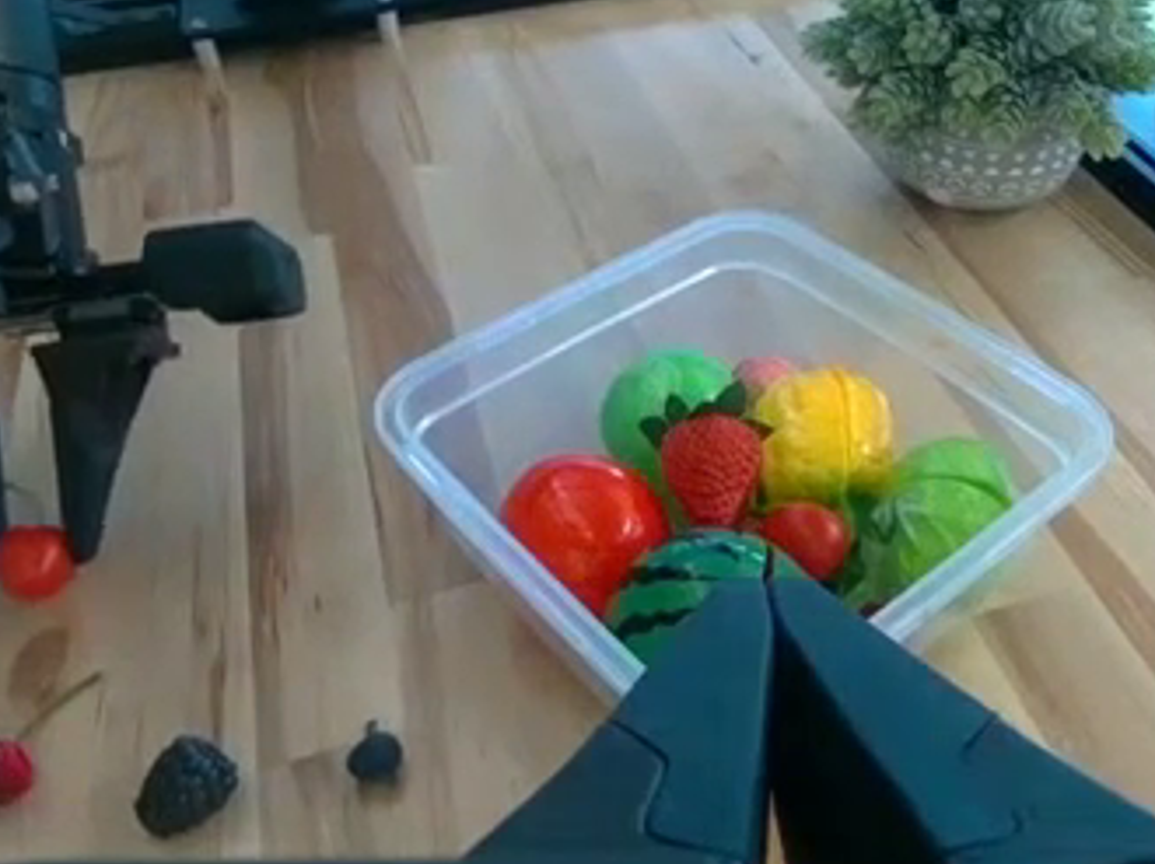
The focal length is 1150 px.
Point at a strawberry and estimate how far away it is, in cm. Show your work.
Position in the image: (705, 442)
Edges: (694, 407), (741, 516)
Span in pixels = √((741 - 694)² + (516 - 407)²) = 119 px
Real span ≈ 3.8 cm
Distance = focal length × real span / span in pixels = 1150 × 3.8 / 119 = 36.7 cm
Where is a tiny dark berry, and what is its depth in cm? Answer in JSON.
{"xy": [379, 757], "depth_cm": 32.6}
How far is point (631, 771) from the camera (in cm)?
6.8
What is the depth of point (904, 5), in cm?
46.1
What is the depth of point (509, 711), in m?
0.344
